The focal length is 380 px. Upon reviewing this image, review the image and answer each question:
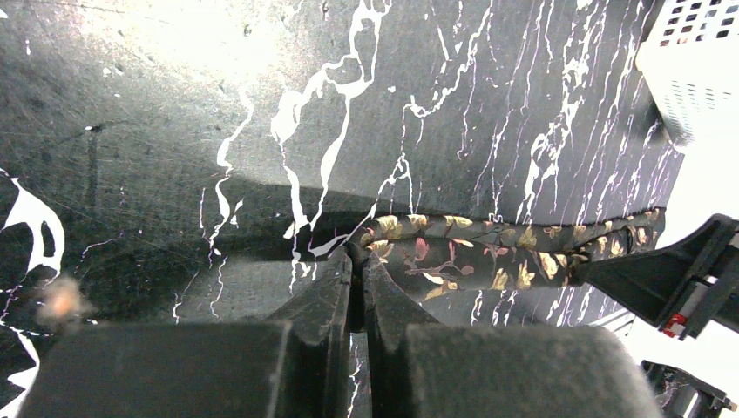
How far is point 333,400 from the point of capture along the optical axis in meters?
0.063

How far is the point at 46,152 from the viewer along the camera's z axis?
0.106m

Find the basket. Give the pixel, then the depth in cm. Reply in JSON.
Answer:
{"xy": [697, 61], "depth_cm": 32.6}

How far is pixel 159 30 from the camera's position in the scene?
0.115m

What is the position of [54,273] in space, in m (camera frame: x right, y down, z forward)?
(-0.095, 0.019, 0.115)

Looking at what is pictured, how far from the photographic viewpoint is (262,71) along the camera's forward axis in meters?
0.139

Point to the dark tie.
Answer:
(489, 253)

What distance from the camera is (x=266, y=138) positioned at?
14.7cm

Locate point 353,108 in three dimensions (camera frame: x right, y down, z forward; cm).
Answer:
(-0.4, -4.7, 16.9)

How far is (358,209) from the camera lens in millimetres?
189

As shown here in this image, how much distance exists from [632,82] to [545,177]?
17.3 centimetres

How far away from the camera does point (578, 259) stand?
37.1cm

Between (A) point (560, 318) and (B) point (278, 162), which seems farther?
(A) point (560, 318)

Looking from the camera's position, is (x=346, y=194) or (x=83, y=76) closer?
(x=83, y=76)

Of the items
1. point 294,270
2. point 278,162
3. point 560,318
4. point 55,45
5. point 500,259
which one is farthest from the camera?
point 560,318

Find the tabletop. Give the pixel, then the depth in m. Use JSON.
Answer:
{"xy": [175, 131], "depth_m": 0.125}

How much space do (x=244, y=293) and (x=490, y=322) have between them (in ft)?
0.773

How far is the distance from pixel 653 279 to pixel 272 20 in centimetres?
35.1

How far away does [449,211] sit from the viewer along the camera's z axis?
0.238m

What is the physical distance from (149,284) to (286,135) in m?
0.075
